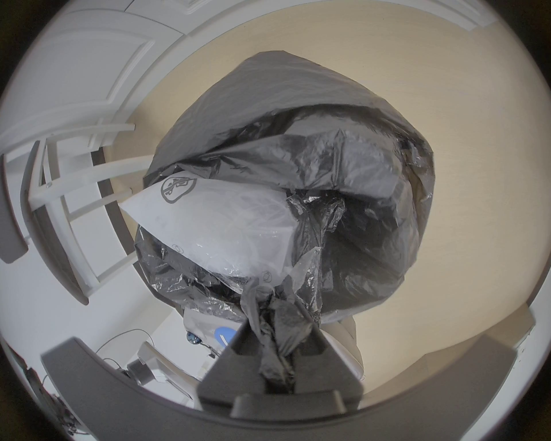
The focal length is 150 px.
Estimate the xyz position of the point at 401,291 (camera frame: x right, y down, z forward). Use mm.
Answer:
(405, 225, 357)

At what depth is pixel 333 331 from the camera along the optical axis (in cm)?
21.7

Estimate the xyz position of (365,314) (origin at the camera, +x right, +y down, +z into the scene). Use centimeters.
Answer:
(33.2, 34.5, 43.9)

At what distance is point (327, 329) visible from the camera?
0.21 meters

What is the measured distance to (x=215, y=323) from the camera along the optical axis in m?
0.24

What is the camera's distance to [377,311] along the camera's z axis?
1.373 feet

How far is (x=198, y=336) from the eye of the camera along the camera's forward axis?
270 millimetres

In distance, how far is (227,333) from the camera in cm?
22.7

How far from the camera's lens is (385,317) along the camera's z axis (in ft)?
1.38

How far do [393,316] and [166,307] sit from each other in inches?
49.45

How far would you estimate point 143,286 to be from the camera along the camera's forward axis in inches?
31.46

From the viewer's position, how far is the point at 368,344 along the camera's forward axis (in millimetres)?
516

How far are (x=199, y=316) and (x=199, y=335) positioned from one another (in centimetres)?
6.5

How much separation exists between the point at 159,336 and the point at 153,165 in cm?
108.4

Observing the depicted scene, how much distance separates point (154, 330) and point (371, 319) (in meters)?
1.13

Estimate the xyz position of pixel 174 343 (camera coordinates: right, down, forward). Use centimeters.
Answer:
(-63.2, 77.1, 65.7)
